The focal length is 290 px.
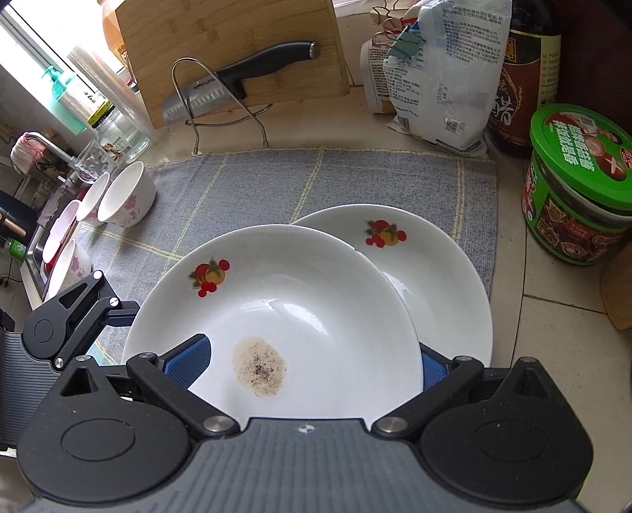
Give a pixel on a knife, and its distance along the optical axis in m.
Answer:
[237, 87], 0.288 m

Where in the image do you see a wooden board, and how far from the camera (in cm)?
[221,47], 26.3 cm

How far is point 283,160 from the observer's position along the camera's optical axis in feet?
1.045

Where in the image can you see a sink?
(43,241)

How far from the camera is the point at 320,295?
0.152m

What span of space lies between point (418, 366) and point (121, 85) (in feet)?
2.087

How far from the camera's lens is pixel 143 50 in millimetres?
304

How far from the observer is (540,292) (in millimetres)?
160

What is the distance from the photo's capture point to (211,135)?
423 mm

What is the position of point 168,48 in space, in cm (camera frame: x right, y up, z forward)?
(-19.0, 30.7, 28.9)

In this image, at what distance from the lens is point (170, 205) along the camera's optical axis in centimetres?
37.7

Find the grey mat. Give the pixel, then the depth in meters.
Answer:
[245, 189], 0.324 meters

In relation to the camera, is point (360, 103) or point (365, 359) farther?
point (360, 103)

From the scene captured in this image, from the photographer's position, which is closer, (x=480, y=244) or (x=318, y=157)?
(x=480, y=244)

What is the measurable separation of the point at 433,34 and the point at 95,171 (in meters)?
0.727

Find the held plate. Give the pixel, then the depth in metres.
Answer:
(276, 312), 0.160 metres

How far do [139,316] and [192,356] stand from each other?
73mm

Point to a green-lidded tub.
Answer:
[577, 181]

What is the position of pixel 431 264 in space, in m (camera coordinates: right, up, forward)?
(0.082, 0.003, 0.180)

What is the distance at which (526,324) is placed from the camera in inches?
6.16

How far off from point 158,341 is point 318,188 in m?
0.199

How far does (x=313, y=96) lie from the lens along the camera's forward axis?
0.270 m
